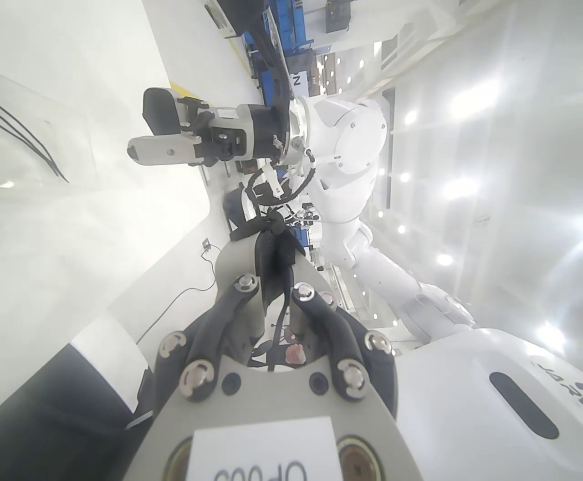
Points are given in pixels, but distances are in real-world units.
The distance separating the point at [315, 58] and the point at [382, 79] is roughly 1.724 m.
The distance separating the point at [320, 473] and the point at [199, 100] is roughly 0.288 m.
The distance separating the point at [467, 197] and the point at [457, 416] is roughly 4.897 m.
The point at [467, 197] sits 3.778 m from the camera.
